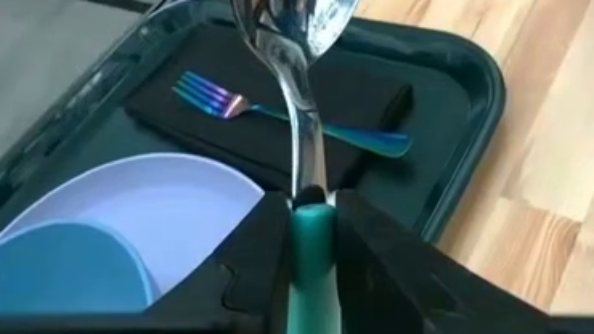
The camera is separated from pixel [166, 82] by 17.6 inches.
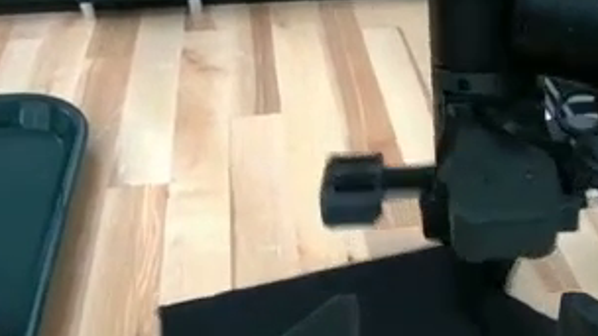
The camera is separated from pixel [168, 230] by 17.9 inches.
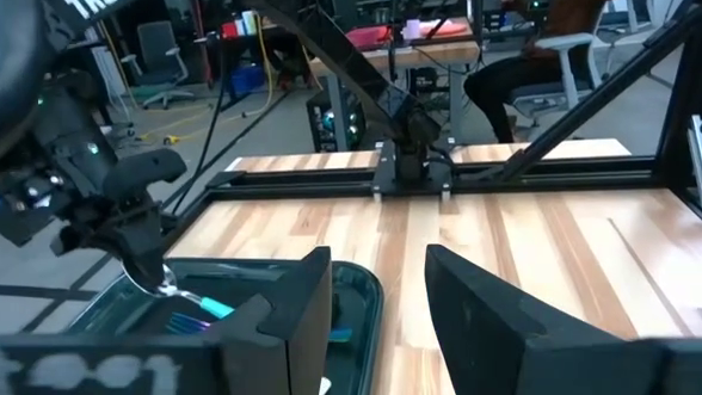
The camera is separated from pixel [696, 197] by 20.1 inches.
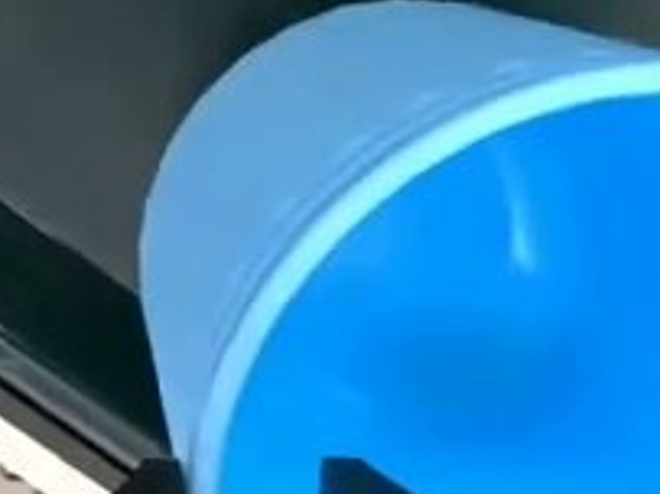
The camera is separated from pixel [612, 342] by 6.0 inches.
